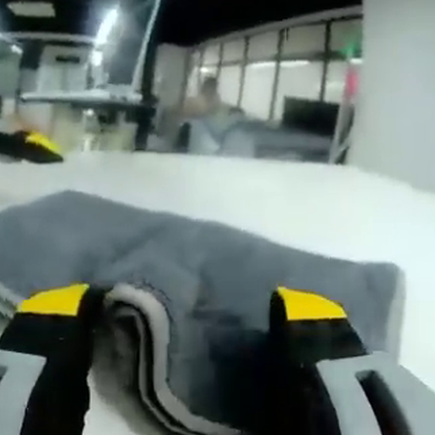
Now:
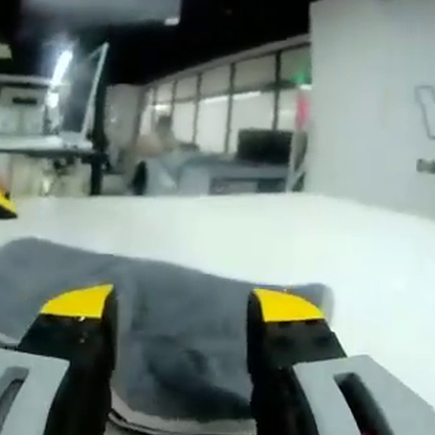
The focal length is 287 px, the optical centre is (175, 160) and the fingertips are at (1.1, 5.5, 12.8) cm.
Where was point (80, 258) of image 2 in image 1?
[123, 215]
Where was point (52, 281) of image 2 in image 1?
[91, 239]
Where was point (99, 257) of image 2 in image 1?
[143, 214]
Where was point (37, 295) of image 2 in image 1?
[73, 253]
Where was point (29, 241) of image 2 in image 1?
[69, 194]
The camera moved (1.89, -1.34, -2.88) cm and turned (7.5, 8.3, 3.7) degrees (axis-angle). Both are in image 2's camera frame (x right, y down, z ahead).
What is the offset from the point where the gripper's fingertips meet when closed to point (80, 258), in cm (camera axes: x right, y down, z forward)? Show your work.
In image 1: (123, 215)
Lens distortion: too large to triangulate
Depth by eye ≈ 28.1 cm
Right of the camera ≈ -10.2 cm
Down from the camera ≈ 10.5 cm
Offset = (right, down, depth) - fingertips = (-10.2, 10.5, 28.1) - (1.1, 5.5, 12.8) = (-11.3, 5.0, 15.3) cm
Would the fingertips close on that exact spot? no
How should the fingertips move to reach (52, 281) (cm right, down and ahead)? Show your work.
In image 1: (91, 239)
Lens distortion: too large to triangulate
Depth by eye ≈ 22.1 cm
Right of the camera ≈ -11.0 cm
Down from the camera ≈ 10.7 cm
Offset = (right, down, depth) - fingertips = (-11.0, 10.7, 22.1) - (1.1, 5.5, 12.8) = (-12.1, 5.2, 9.3) cm
Would the fingertips close on that exact spot? no
